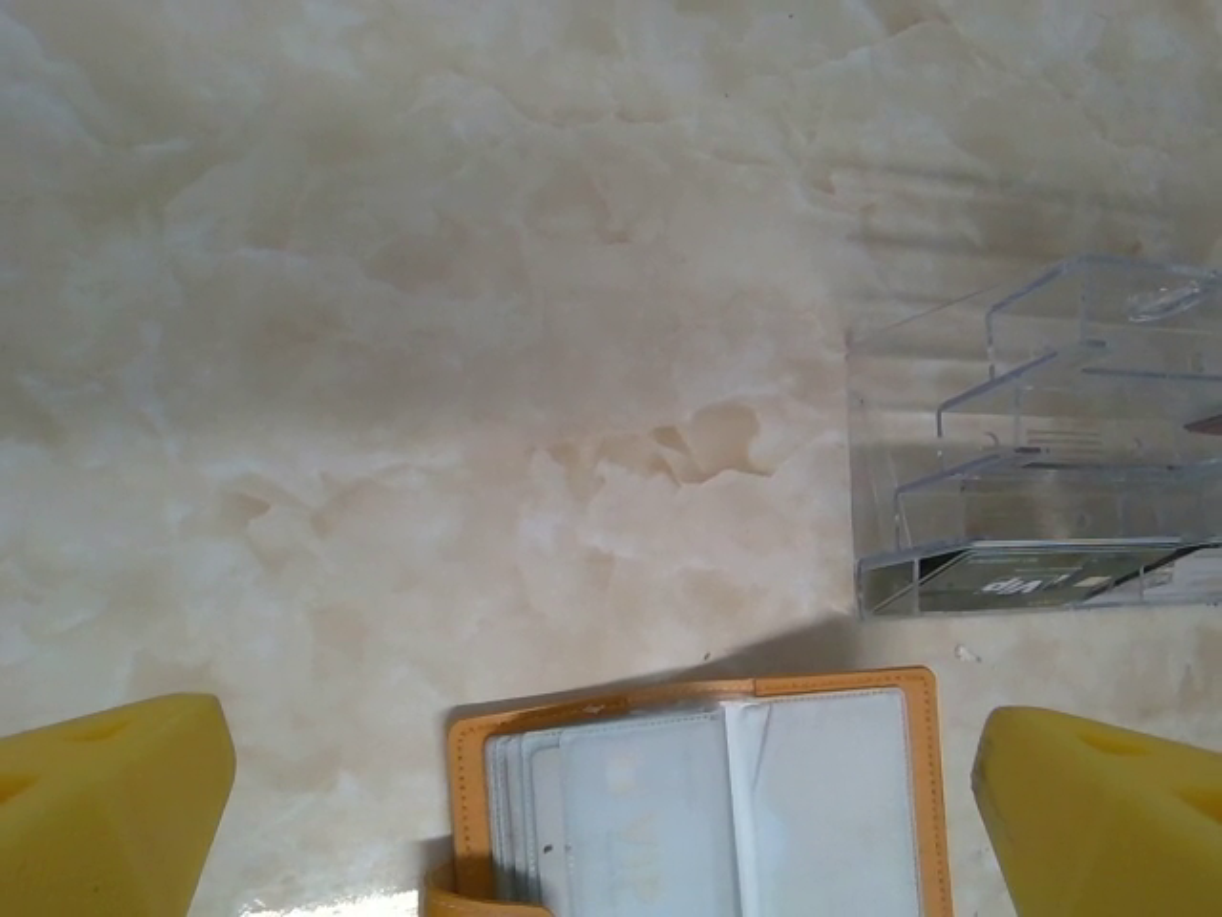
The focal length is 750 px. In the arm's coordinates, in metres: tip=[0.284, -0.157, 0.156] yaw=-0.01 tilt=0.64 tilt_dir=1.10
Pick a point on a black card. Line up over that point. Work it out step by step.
Black card: pixel (1032, 574)
Where the gripper would land: (454, 626)
Gap right in the picture ~ 0.185 m
Gap up in the picture ~ 0.017 m
Picture right, in the arm's axes = (cos(yaw), sin(yaw)) = (cos(-0.01), sin(-0.01)) = (1.000, -0.010)
Picture up, in the arm's axes = (-sin(yaw), cos(yaw)) = (0.010, 1.000)
Move = gap right * picture right + gap up * picture up = 0.185 * (1.000, -0.010) + 0.017 * (0.010, 1.000) = (0.185, 0.015) m
Goal = tip + move = (0.284, -0.157) + (0.185, 0.015) = (0.469, -0.142) m
Length of the move = sqrt(0.185**2 + 0.015**2) = 0.186 m
Lined up before moving (within 0.02 m)? 0.186 >= 0.02, so no
